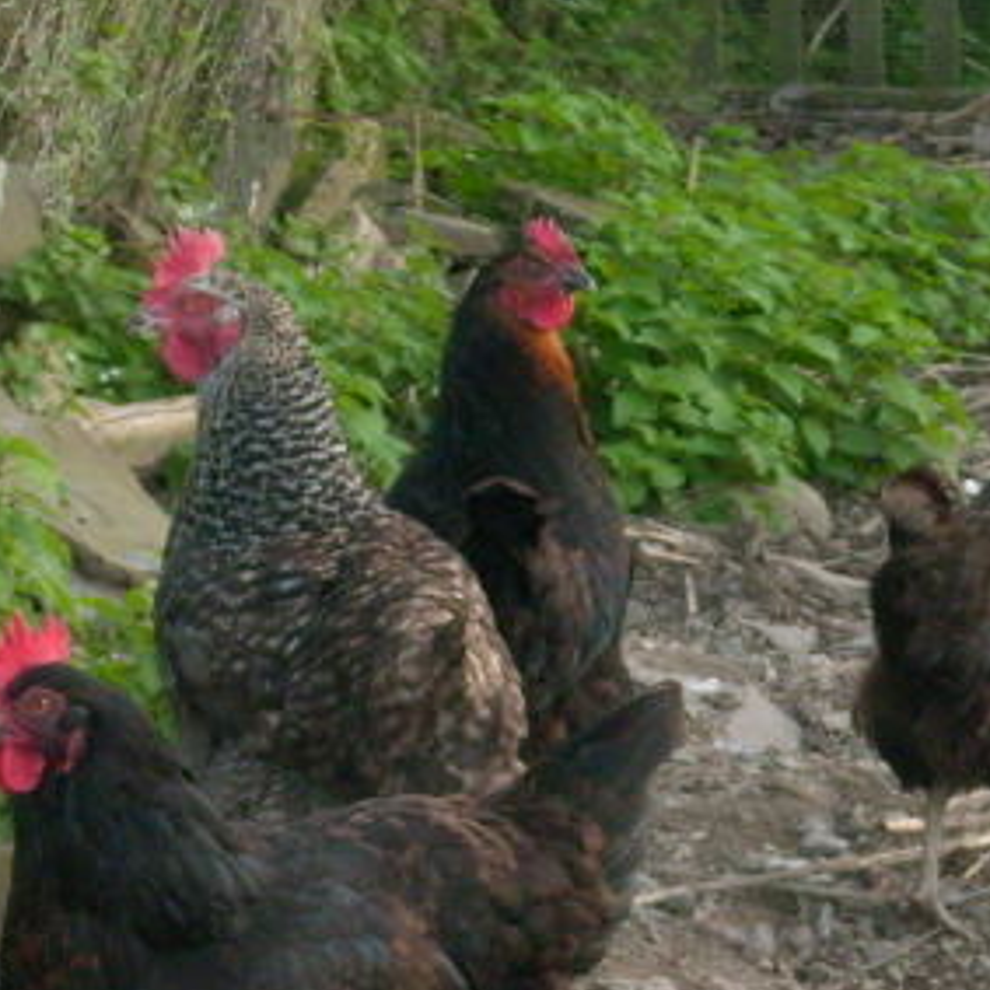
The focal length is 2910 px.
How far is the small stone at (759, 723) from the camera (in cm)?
666.4
